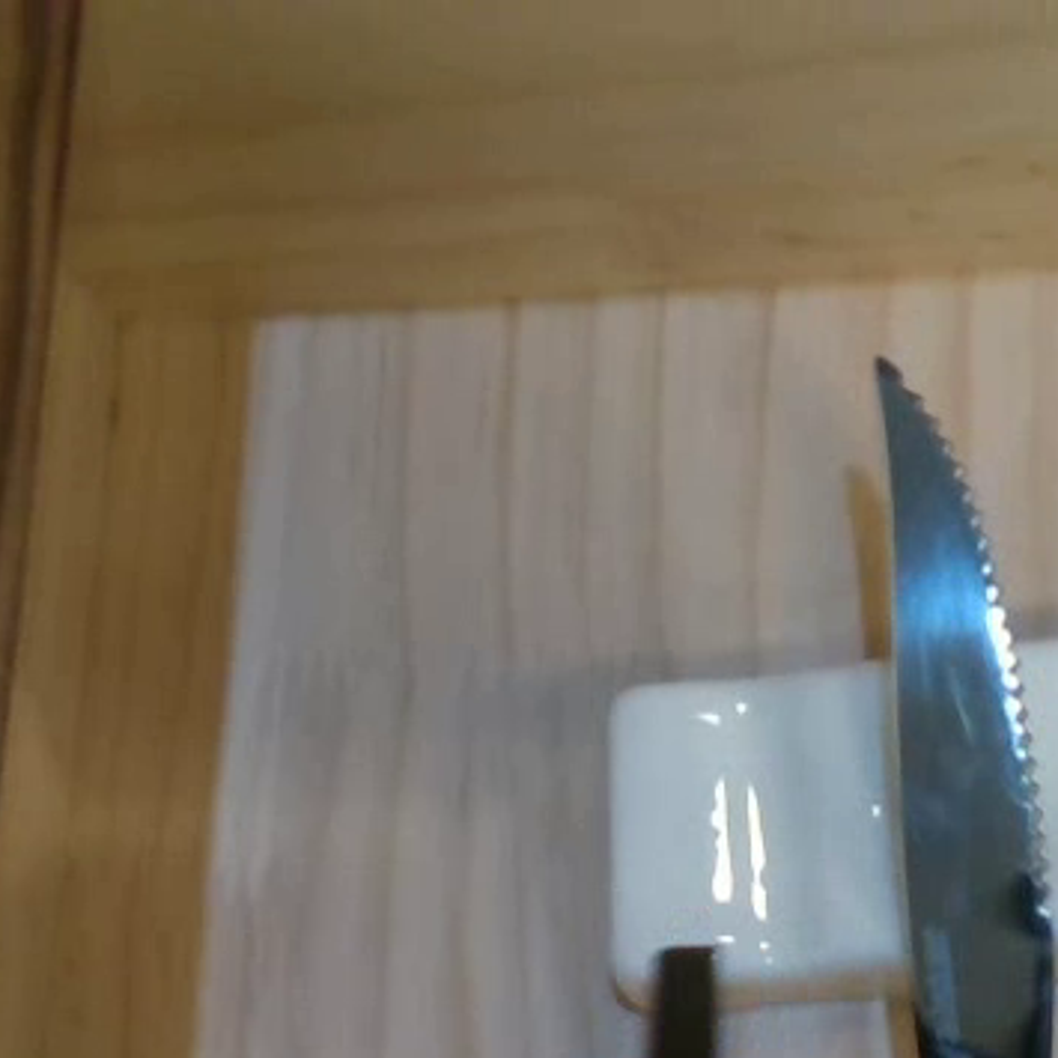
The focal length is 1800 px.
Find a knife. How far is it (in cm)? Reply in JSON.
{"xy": [967, 776], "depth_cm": 23.7}
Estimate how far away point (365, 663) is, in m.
0.287
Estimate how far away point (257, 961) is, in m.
0.277
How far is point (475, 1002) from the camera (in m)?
0.270
